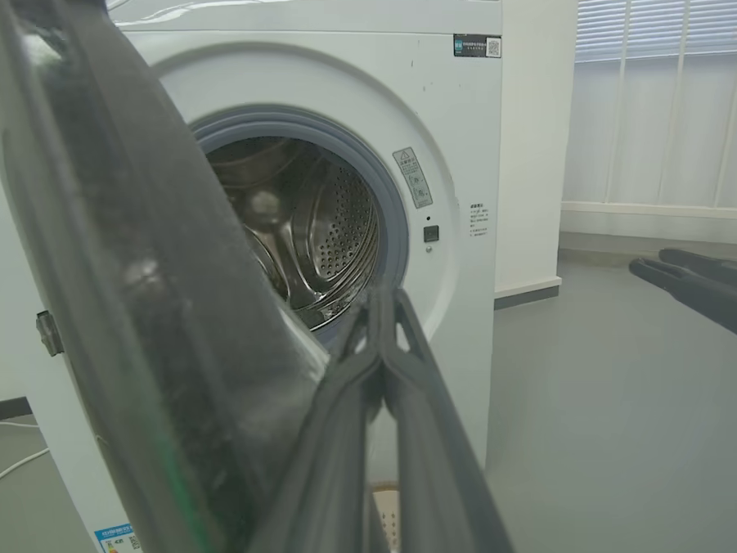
Please tell me the depth of the surface at x=632, y=323 as seen from the camera. Measure in centimeters. Answer in JSON. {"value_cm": 119.9}
hey which is further back, the surface at x=604, y=256 or the surface at x=24, y=294
Answer in JSON. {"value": "surface at x=604, y=256"}
Is the surface at x=469, y=46 more distant from the camera than 70 cm? Answer in JSON. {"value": false}
How much distance separates the camera from the surface at x=375, y=96? Measure in centimeters. Answer in JSON. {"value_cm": 47.2}
Check which of the surface at x=346, y=79 and the surface at x=670, y=31 is farther from the camera. Answer in JSON. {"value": "surface at x=670, y=31"}
